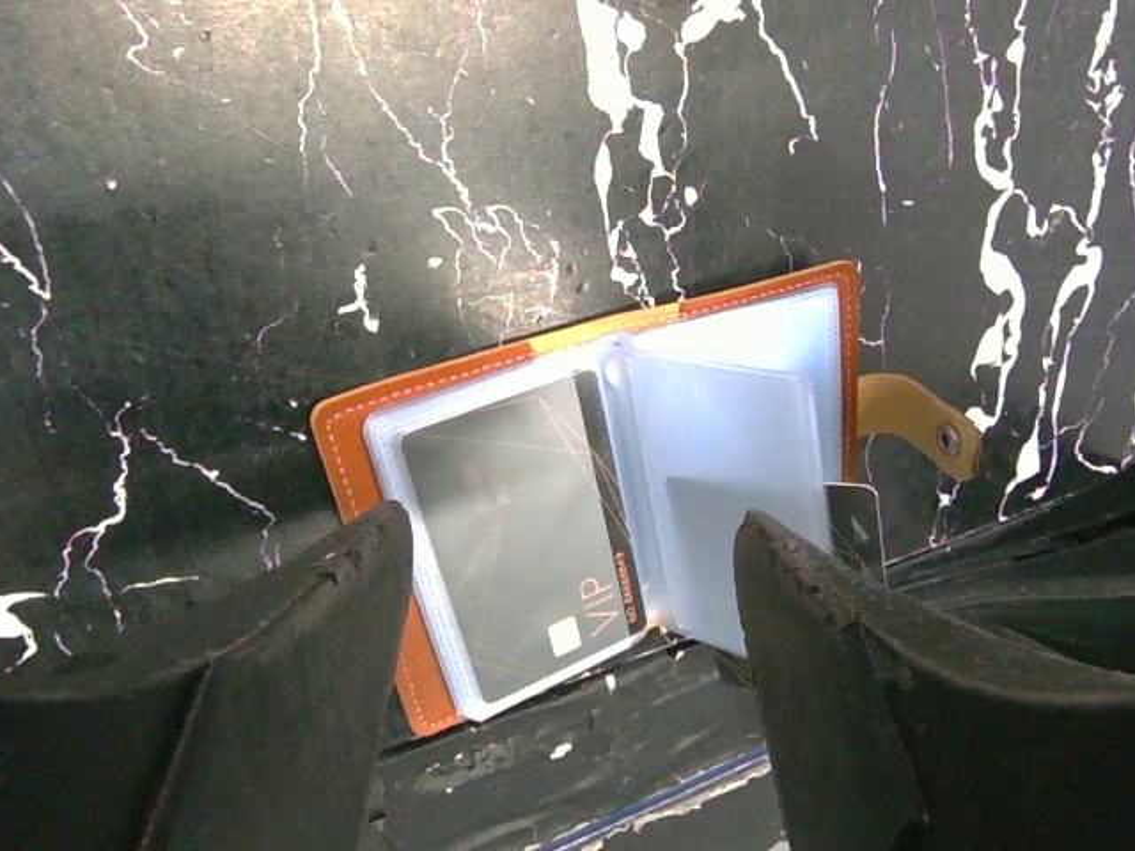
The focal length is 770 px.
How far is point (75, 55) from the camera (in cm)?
14.4
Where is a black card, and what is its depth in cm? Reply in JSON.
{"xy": [509, 465], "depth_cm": 19.7}
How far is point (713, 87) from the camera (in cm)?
19.9
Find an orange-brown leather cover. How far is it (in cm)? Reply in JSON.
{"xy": [343, 412], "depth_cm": 18.1}
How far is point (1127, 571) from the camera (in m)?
0.149
